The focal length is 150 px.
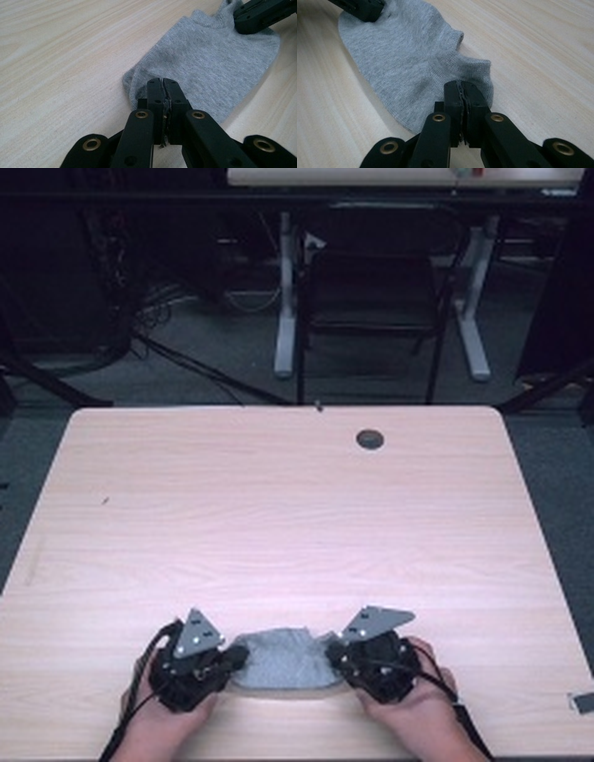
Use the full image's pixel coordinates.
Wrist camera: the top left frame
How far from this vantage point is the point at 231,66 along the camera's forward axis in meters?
0.126

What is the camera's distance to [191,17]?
0.163 m

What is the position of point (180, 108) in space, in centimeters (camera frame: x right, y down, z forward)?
(1.6, 1.2, 7.4)

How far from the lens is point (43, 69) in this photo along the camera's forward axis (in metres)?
0.121

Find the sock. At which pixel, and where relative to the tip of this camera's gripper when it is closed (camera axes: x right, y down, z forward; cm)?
(213, 65), offset (4.4, -2.1, 1.2)

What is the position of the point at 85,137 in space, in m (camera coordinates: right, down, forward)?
(-0.025, 0.022, 0.061)

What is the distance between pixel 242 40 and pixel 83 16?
166 millimetres

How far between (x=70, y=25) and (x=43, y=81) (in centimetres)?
6.5

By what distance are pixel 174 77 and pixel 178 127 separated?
0.151 feet

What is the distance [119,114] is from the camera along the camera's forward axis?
0.109 meters

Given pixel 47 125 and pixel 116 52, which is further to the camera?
pixel 116 52

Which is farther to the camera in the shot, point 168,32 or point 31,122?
point 168,32

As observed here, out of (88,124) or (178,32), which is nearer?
(88,124)

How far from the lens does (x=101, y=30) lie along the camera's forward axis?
0.486 feet

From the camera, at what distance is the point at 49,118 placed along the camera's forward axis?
0.104m

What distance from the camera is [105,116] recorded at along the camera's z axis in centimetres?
10.7

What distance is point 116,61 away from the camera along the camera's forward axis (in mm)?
131

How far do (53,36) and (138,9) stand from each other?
0.304 feet
